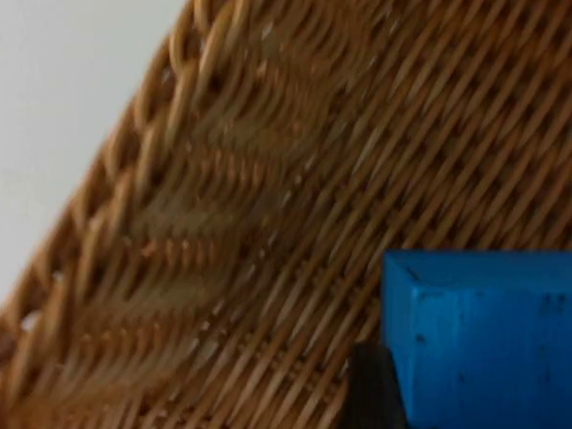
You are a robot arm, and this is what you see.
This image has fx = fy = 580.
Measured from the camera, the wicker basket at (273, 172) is 0.16m away.
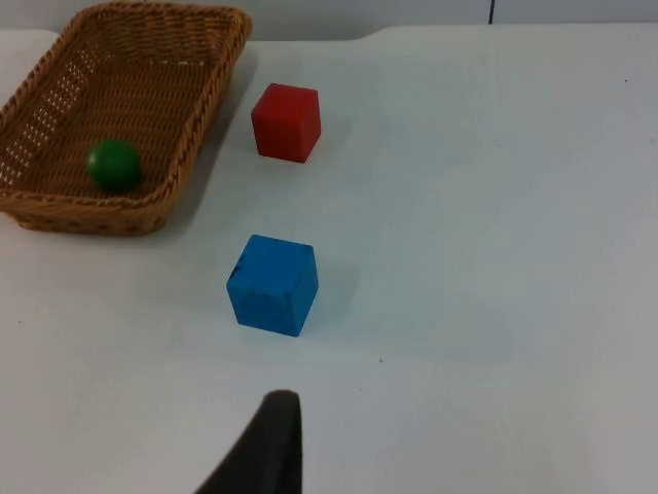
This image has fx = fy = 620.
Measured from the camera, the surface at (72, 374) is 0.45m away.
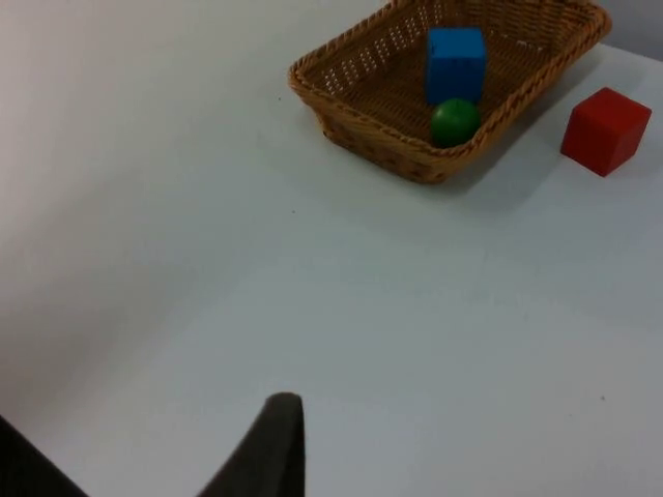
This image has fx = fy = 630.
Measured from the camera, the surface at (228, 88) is 0.67m away.
